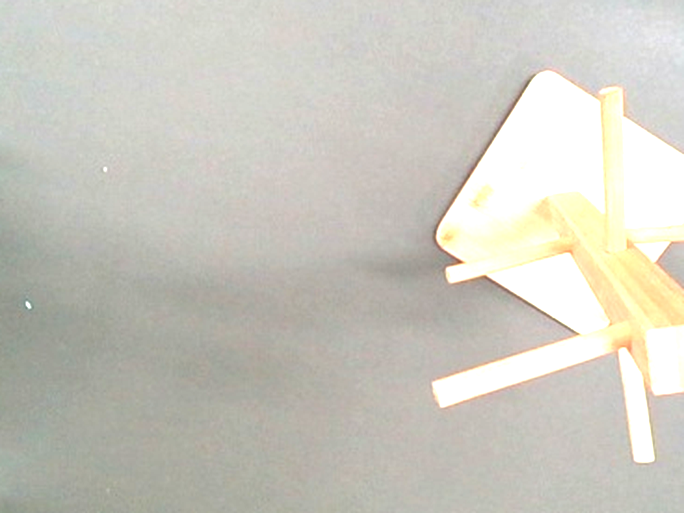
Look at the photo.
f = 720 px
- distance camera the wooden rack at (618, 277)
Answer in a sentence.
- It's roughly 313 mm from the lens.
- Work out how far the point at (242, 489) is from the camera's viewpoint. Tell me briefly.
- Somewhere near 671 mm.
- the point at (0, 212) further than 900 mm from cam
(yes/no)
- no
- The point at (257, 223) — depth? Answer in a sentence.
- That's 617 mm.
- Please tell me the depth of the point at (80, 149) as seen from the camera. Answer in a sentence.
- I'd estimate 630 mm.
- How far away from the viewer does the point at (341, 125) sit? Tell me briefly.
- Maybe 588 mm.
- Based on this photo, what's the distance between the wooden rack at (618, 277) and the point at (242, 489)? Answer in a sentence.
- I get 468 mm.
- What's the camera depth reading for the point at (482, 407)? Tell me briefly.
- Depth: 616 mm.
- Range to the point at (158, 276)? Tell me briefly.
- 642 mm from the camera.
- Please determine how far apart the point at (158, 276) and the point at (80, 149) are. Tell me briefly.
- roughly 125 mm
